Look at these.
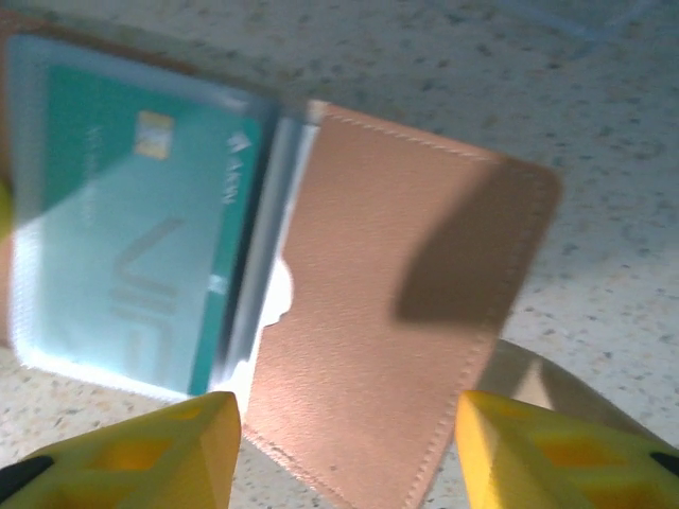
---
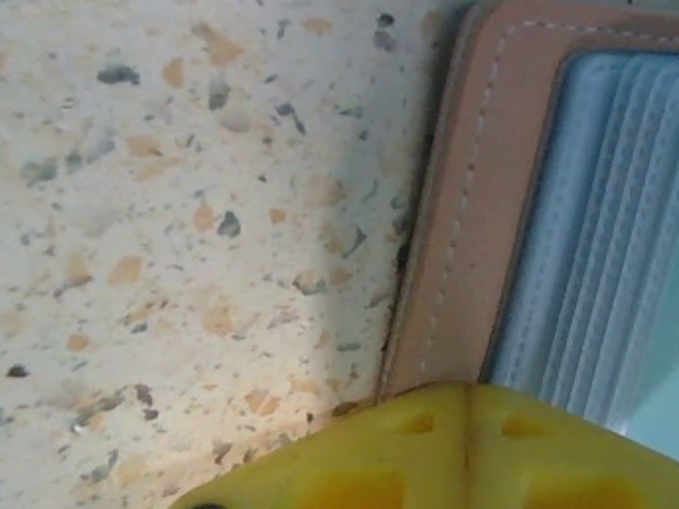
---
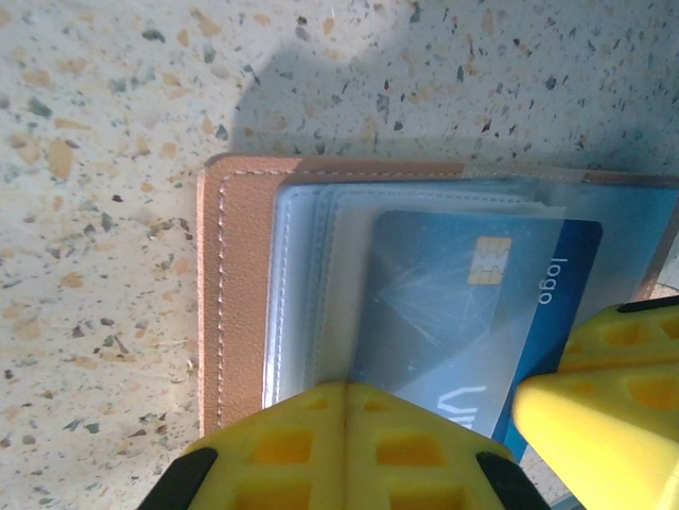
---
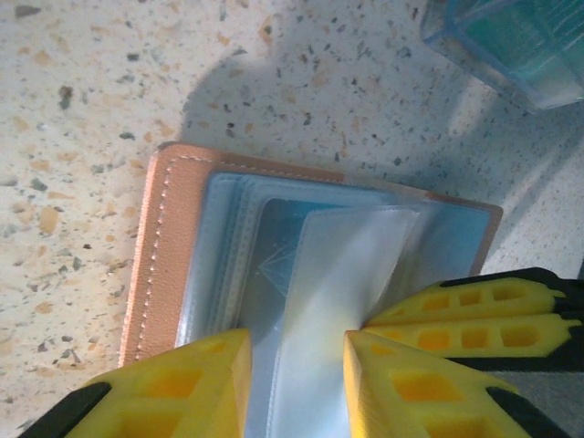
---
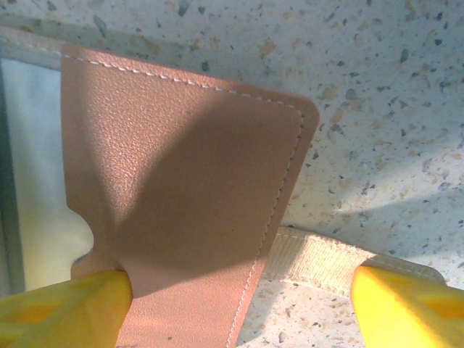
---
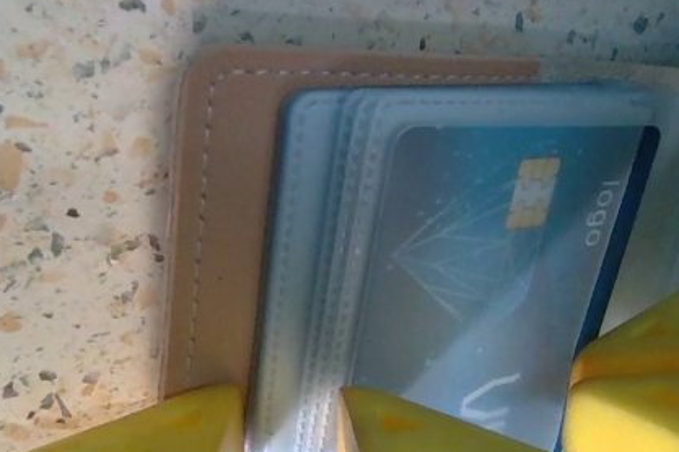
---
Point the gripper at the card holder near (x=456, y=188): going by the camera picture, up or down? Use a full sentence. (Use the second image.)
In my own camera frame, to point at the card holder near (x=456, y=188) I have to go up.
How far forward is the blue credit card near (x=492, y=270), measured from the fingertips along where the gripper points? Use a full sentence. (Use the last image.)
For the fingertips to be even with the blue credit card near (x=492, y=270), the arm must advance 1.5 cm.
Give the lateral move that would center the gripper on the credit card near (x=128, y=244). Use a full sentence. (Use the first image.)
For the fingers to line up with the credit card near (x=128, y=244), the hand should shift 6.1 cm to the left.
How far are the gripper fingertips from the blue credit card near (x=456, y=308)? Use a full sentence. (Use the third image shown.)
The gap between the jaw tips and the blue credit card near (x=456, y=308) is about 3.4 cm.
